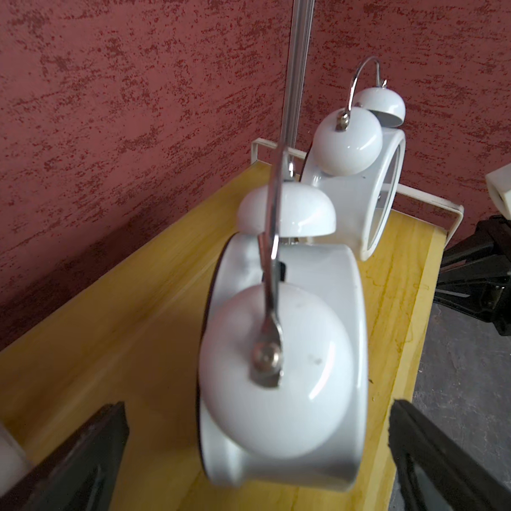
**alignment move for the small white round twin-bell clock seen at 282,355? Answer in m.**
right by 0.007, then up by 0.035

